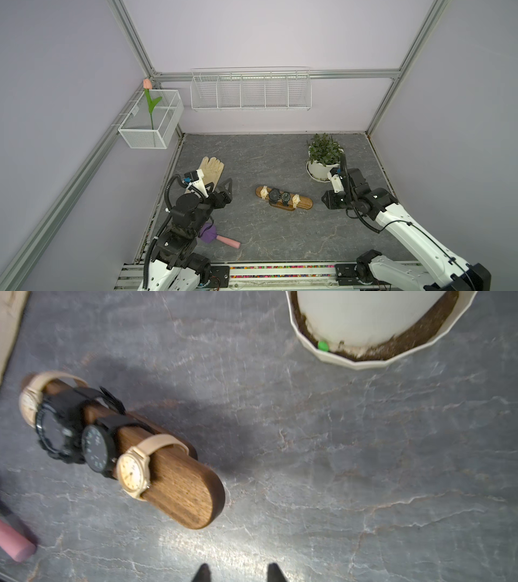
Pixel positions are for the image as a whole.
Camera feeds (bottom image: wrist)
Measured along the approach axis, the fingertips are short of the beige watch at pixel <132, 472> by 7.8 centimeters.
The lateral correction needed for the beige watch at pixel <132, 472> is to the left.
